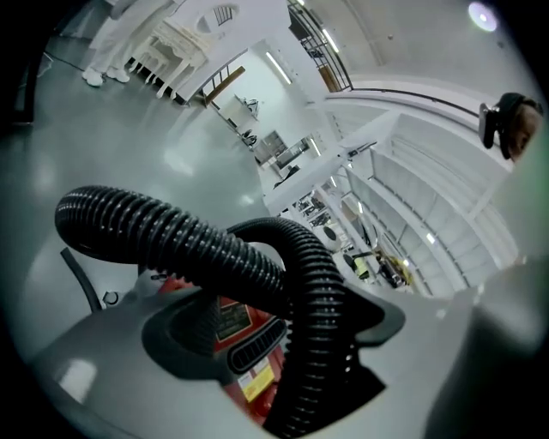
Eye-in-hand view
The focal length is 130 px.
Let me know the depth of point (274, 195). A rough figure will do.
1.7 metres
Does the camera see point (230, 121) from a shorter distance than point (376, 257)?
nope
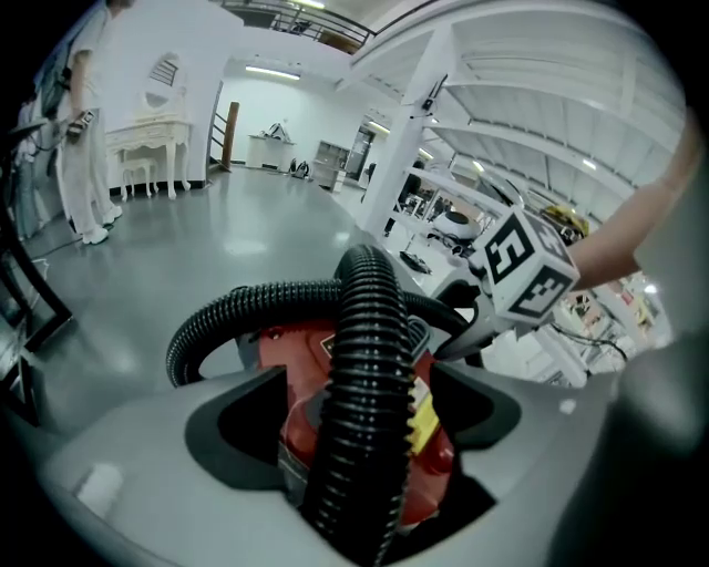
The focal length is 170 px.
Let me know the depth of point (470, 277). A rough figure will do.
0.2 metres
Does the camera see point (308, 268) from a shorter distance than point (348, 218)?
yep
